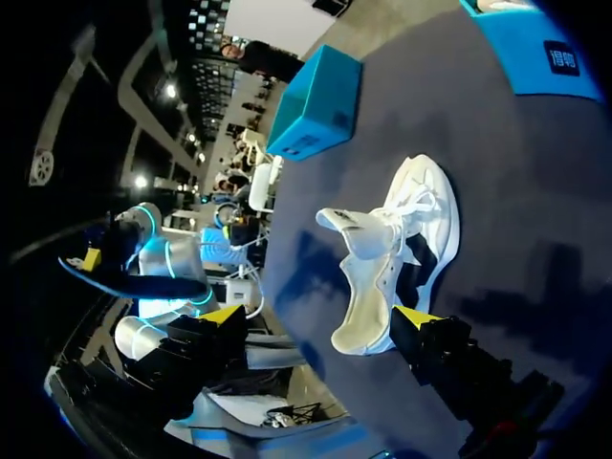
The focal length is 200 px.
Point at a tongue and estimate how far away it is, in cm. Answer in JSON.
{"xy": [368, 238], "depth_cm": 18.3}
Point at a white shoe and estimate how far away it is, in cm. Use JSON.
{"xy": [387, 239], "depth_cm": 19.7}
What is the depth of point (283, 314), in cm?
71.8
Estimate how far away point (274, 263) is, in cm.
87.7
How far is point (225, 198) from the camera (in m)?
3.183
